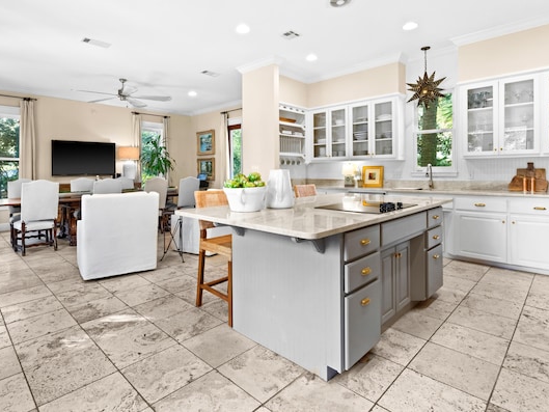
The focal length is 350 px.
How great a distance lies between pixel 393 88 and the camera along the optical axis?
16.7 ft

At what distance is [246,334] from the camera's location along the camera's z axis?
231 centimetres

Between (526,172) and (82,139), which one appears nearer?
(526,172)

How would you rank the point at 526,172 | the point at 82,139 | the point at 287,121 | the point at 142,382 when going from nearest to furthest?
the point at 142,382, the point at 526,172, the point at 287,121, the point at 82,139

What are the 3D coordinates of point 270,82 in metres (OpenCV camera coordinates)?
(-0.07, -1.82, 5.10)

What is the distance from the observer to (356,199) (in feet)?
10.1

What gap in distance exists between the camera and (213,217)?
1993mm

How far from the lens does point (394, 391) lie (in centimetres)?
179

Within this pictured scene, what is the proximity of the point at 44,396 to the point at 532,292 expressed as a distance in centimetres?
385

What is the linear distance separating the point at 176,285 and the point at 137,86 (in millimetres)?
4671

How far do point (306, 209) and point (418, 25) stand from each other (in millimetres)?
3020

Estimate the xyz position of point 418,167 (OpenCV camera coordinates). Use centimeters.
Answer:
(210, -56, 521)

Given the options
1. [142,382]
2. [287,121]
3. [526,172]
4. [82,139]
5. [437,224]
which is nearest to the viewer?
[142,382]

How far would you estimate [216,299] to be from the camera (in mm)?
3019

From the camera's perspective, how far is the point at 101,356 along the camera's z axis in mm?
2047

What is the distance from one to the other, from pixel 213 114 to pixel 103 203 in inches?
225

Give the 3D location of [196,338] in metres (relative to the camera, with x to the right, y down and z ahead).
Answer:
(-0.52, 0.89, 2.29)

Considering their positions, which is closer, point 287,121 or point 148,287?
point 148,287

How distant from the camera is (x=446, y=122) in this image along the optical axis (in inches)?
195

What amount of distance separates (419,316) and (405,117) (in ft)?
11.2

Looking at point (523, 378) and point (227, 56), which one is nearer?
point (523, 378)

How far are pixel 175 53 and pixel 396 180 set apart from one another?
12.3ft

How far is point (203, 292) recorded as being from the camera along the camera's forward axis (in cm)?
324
